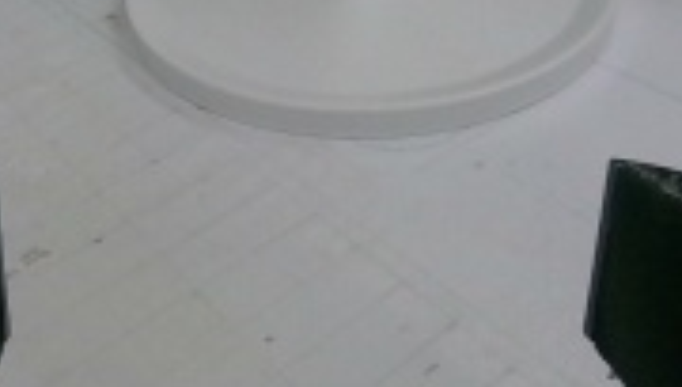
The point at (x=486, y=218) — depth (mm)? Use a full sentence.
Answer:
The point at (x=486, y=218) sits 254 mm from the camera.
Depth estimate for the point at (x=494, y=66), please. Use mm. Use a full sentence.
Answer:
The distance from the camera to the point at (x=494, y=66) is 294 mm.
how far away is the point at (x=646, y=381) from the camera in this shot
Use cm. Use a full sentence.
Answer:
Relative to the camera, the point at (x=646, y=381) sits at a depth of 10.2 cm.
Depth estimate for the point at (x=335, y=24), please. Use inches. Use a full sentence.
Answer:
The camera is separated from the point at (x=335, y=24) by 12.7 in.
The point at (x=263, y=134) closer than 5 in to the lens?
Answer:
No.
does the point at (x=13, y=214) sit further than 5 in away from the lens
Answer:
Yes.
